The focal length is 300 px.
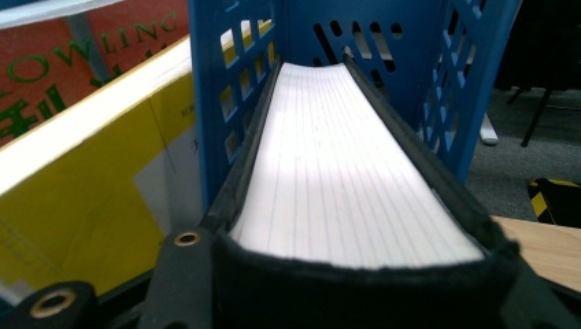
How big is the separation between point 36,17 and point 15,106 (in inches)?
1.21

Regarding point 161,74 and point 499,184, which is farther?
point 499,184

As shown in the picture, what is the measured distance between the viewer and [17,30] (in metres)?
0.09

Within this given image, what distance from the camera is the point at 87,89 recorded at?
0.12 meters

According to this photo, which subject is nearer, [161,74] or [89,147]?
[89,147]

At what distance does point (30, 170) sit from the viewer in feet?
0.23

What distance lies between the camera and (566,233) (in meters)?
0.31

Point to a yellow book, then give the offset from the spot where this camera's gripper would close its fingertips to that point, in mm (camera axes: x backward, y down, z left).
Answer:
(84, 206), offset (29, 5, 66)

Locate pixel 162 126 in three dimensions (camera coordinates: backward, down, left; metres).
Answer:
(-0.104, -0.013, 0.045)

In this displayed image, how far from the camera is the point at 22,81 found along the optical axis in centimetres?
9.9

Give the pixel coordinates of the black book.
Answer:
(356, 180)

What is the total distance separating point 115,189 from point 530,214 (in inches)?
56.78

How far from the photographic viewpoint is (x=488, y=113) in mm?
1685

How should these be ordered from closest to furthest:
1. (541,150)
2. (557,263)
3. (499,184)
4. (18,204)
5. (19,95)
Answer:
(18,204) < (19,95) < (557,263) < (499,184) < (541,150)

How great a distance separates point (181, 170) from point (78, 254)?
45mm

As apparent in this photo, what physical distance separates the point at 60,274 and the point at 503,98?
2.25 m

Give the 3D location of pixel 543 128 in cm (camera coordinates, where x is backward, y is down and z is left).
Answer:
(-155.4, -19.1, -133.1)

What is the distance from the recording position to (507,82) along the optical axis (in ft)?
6.05

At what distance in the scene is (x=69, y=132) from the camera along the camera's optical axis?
8.1 cm
